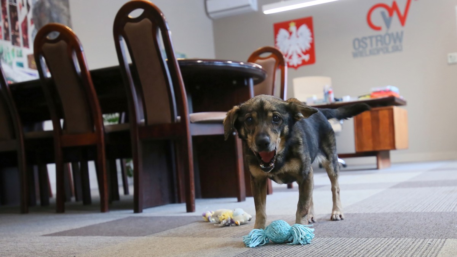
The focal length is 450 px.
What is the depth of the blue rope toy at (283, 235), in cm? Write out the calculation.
Edge pixels: (243, 236), (314, 232)
Real size ≈ 22.6 cm
Apparent size = sqrt((314 - 243)^2 + (236 - 232)^2) = 71 px
Depth = focal length * real size / apparent size = 450 * 22.6 / 71 = 143.2 cm
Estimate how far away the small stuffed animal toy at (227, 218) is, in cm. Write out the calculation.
Edge pixels: (203, 219), (252, 216)
Real size ≈ 20.8 cm
Apparent size = sqrt((252 - 203)^2 + (219 - 216)^2) = 49 px
Depth = focal length * real size / apparent size = 450 * 20.8 / 49 = 191.0 cm
